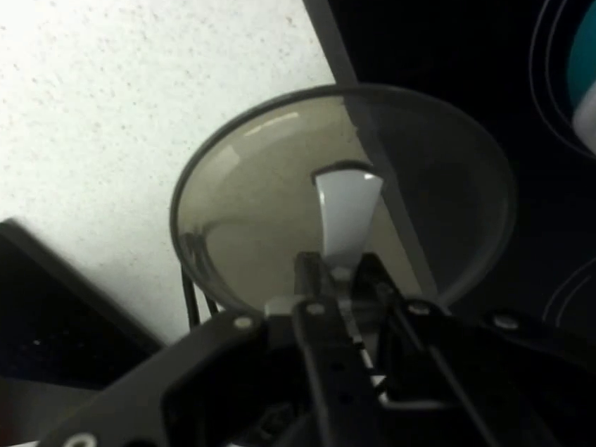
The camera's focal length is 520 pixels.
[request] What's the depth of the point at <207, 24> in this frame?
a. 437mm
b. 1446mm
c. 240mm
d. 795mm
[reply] c. 240mm
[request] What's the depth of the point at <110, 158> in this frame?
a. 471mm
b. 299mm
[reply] b. 299mm
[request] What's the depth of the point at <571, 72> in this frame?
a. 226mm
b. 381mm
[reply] a. 226mm
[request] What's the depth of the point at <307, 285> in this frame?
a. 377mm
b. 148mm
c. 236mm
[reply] b. 148mm
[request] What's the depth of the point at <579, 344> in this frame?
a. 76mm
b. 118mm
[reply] b. 118mm
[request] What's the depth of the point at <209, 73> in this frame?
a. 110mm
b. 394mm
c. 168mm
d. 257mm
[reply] d. 257mm
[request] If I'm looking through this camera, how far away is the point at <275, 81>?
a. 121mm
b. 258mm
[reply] b. 258mm
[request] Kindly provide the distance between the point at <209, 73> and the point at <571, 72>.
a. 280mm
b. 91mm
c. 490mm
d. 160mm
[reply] d. 160mm
